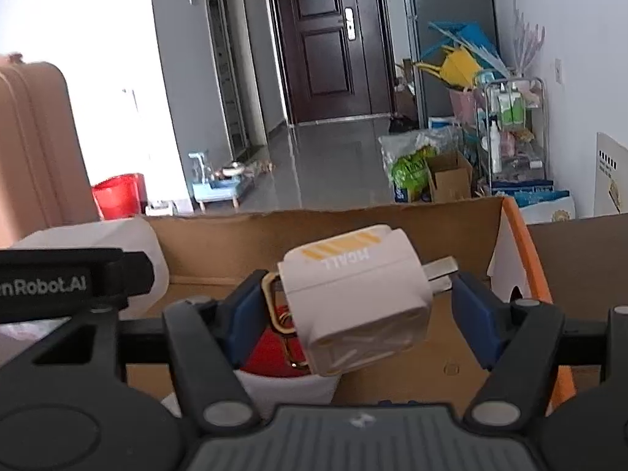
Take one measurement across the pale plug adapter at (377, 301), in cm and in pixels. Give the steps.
True span ≈ 3.9 cm
Edges: (355, 231), (394, 354)
Span in the image = √((394 − 355)² + (354 − 231)²) = 129 px
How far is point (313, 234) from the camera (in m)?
0.35
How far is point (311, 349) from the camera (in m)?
0.12
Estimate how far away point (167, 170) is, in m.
2.67
